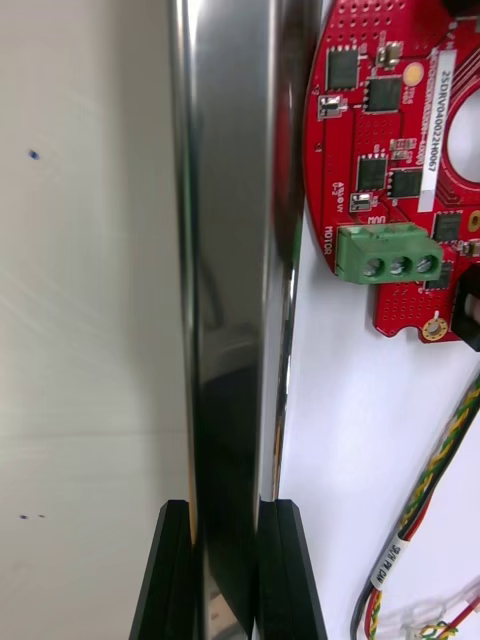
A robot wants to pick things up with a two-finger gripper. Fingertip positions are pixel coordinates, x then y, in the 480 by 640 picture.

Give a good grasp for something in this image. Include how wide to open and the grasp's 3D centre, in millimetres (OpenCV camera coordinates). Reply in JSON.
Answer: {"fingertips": [[379, 311], [401, 189]], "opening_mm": 35, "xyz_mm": [45, -18, 111]}

